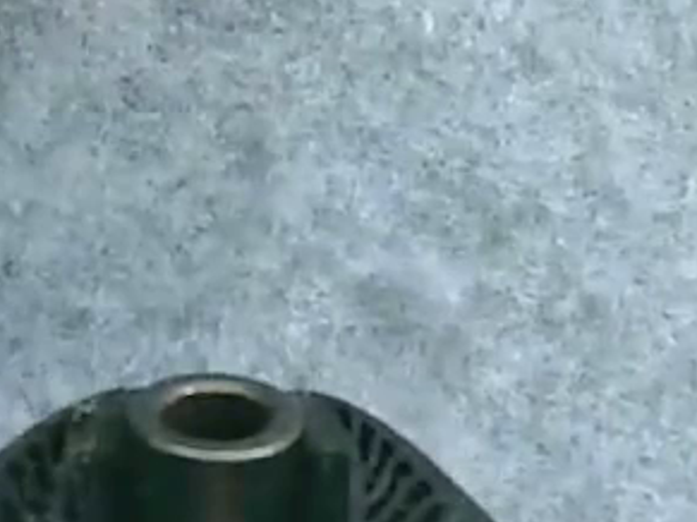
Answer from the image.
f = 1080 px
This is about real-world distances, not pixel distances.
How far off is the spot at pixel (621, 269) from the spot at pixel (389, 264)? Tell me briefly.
Estimated: 3.3 centimetres.
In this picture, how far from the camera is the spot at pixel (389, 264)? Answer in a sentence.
Its depth is about 15.4 centimetres.
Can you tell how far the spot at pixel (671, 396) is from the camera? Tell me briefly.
Approximately 15.5 centimetres.
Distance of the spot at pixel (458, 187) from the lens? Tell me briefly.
15.7 centimetres, roughly.
